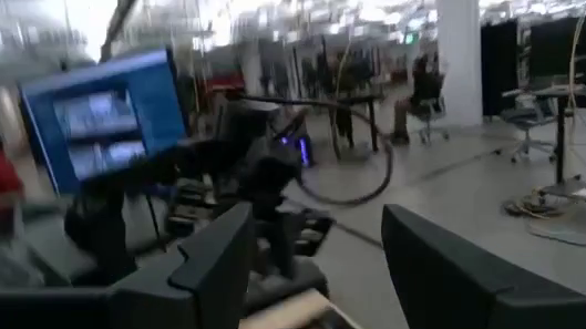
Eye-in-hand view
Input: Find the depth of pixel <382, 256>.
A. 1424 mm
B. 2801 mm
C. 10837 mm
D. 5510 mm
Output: B
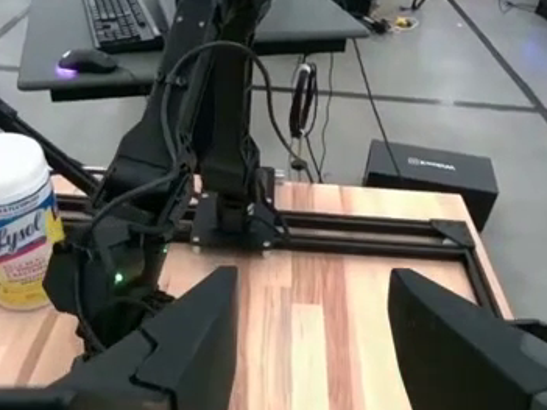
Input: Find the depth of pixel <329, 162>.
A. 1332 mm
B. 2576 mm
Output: B
